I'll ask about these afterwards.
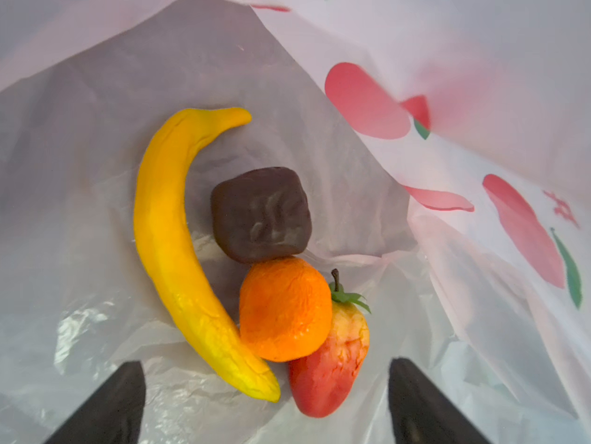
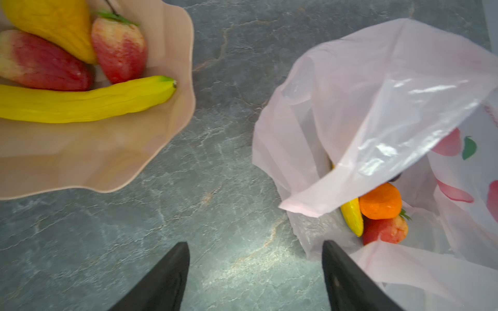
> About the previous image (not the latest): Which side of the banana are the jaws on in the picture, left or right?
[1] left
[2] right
2
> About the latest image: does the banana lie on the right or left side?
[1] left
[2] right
2
